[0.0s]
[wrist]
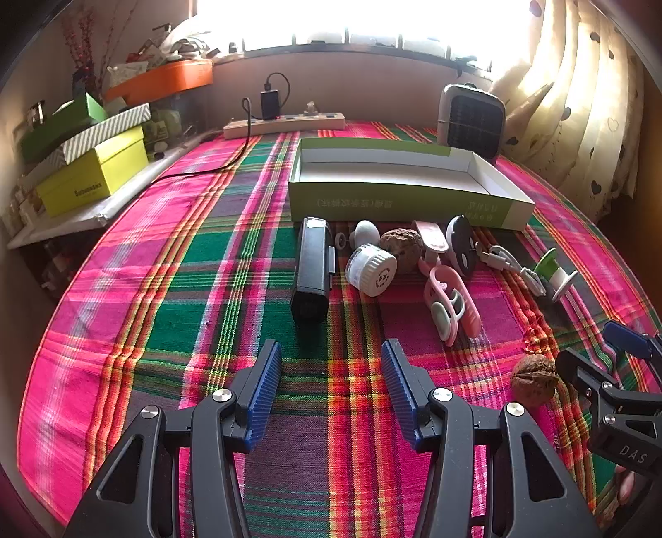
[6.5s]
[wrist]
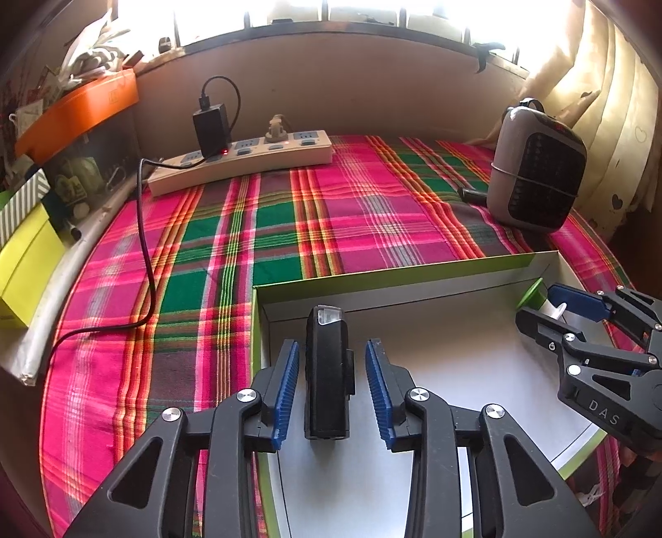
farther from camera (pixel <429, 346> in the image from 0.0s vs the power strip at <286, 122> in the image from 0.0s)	the power strip at <286, 122> in the image from 0.0s
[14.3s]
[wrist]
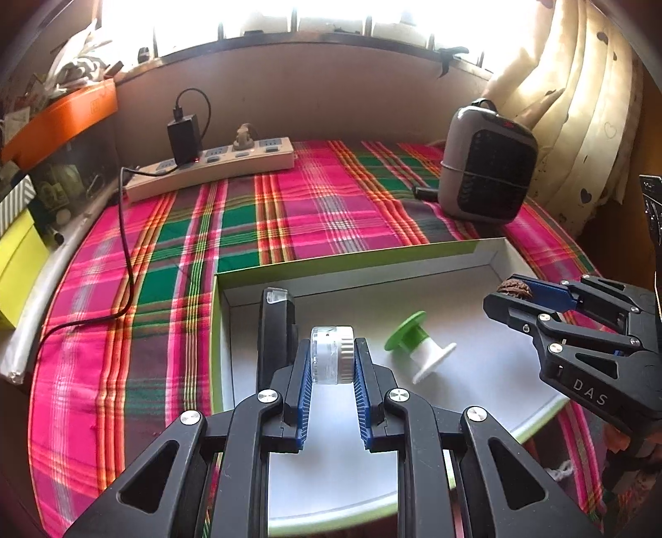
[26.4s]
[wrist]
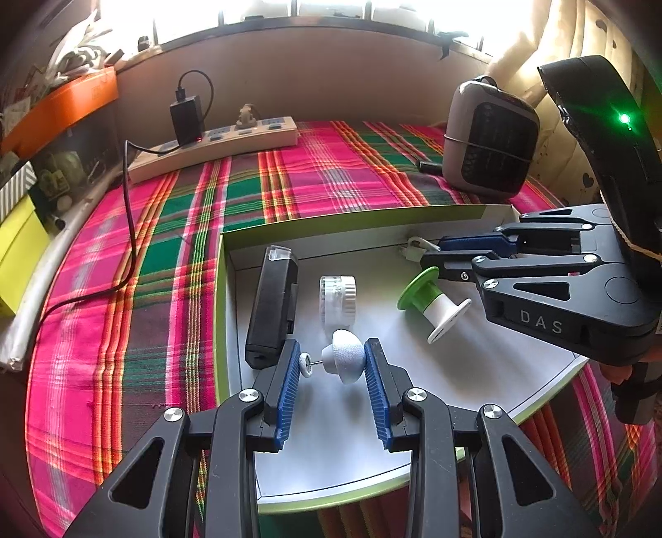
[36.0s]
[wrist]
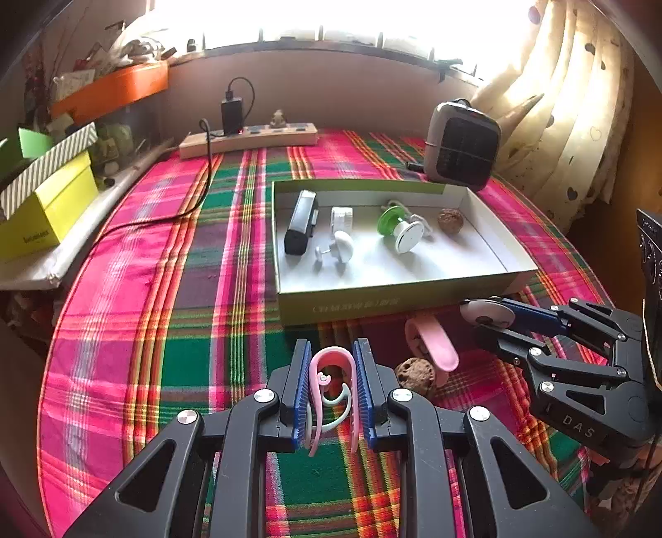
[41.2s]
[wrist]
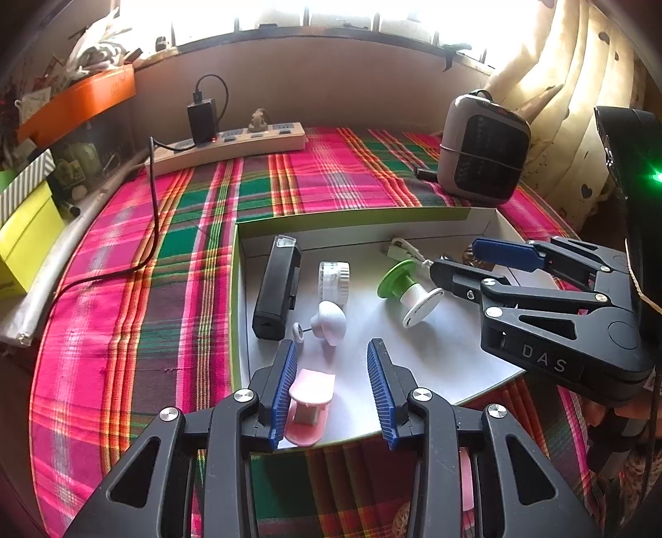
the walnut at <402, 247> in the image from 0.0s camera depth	0.15 m
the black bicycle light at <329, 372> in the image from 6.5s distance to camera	0.11 m
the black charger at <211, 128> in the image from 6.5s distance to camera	0.25 m
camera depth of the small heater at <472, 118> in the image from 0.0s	0.30 m
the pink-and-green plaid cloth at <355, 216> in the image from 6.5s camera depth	0.23 m
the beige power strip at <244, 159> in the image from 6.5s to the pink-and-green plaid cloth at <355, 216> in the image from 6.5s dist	0.16 m
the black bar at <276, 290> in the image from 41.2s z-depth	0.14 m
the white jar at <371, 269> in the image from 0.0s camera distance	0.14 m
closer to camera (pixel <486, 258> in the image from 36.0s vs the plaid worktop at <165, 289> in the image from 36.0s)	the plaid worktop at <165, 289> in the image from 36.0s
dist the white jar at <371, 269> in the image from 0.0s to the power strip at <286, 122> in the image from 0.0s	0.45 m
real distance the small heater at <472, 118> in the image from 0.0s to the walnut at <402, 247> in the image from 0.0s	0.34 m
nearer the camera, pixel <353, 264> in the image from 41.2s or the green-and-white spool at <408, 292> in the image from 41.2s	the green-and-white spool at <408, 292> in the image from 41.2s
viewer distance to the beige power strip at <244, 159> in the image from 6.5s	0.28 m
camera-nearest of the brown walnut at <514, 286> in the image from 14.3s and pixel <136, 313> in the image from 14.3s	the brown walnut at <514, 286> in the image from 14.3s
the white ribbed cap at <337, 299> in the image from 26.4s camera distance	0.13 m
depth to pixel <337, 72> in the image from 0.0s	0.49 m
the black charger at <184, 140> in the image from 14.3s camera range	0.27 m
